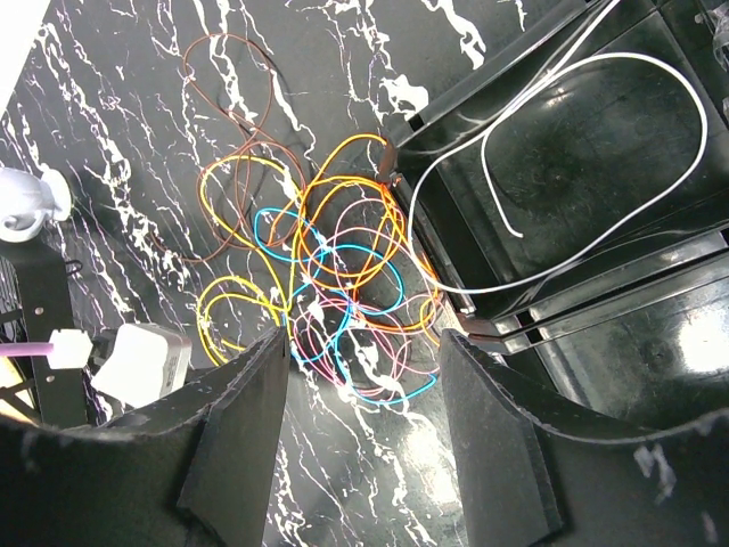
Prompt: Which of point (480, 242) and point (190, 214) is the camera farther from?
Response: point (190, 214)

Prompt: If I'm looking through this camera, how far away is point (252, 397) in cm? No need to be exact. Write numbers in words.
Response: ten centimetres

Prompt: what is distance of point (394, 344) to the camera
[cm] No need to be exact. Write numbers in words.
Response: thirty-six centimetres

Prompt: Less than 90 centimetres from the camera: is that where point (322, 262) is? True or false?
Response: true

